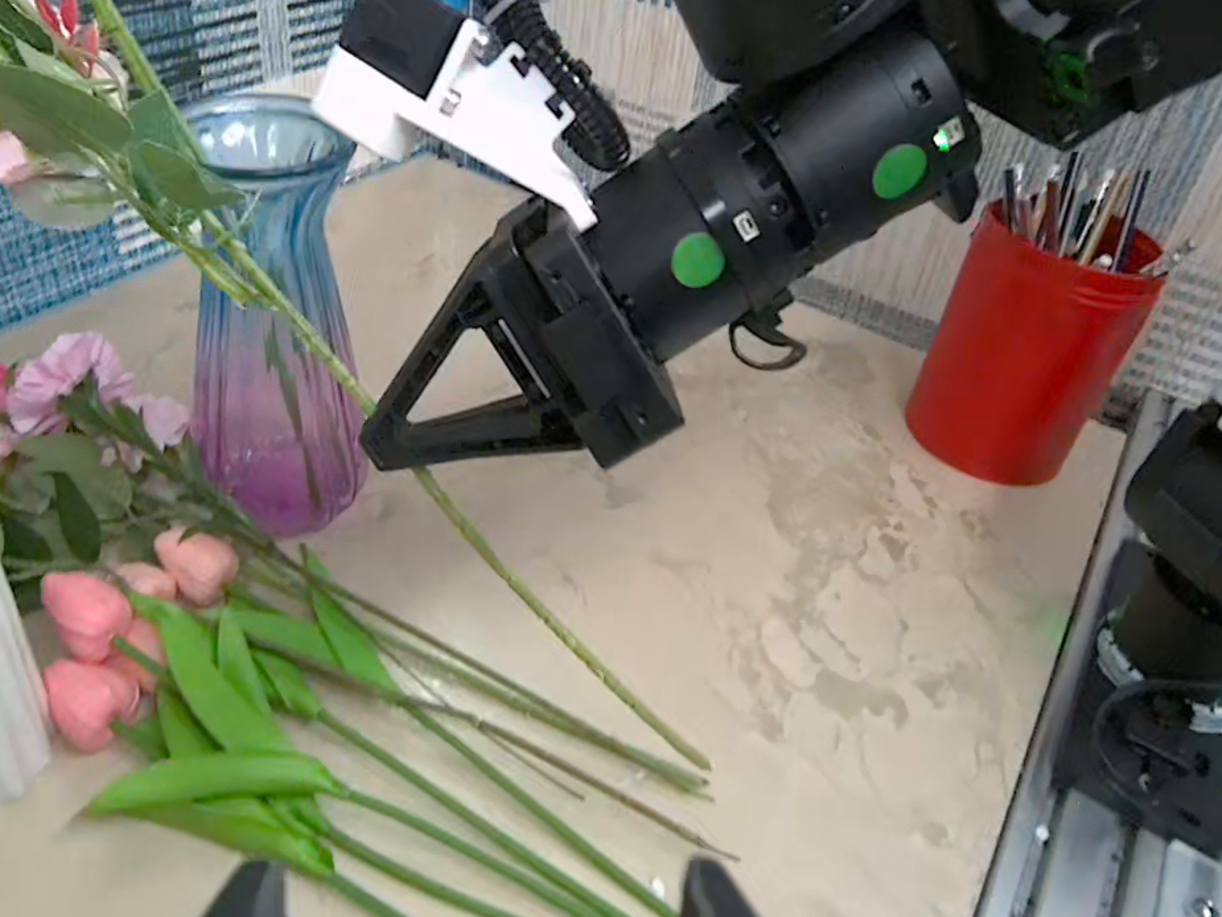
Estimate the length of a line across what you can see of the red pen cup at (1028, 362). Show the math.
Physical size ≈ 15.1 cm
Edge pixels: (984, 478), (1068, 259)
Apparent size = sqrt((1068 - 984)^2 + (478 - 259)^2) = 235 px
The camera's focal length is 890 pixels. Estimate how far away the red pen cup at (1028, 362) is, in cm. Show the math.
Depth = focal length * physical size / apparent size = 890 * 15.1 / 235 = 57.2 cm
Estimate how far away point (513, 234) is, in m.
0.278
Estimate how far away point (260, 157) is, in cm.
48.0
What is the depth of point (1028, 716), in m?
0.465
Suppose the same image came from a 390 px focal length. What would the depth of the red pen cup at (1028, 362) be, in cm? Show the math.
Depth = focal length * physical size / apparent size = 390 * 15.1 / 235 = 25.1 cm
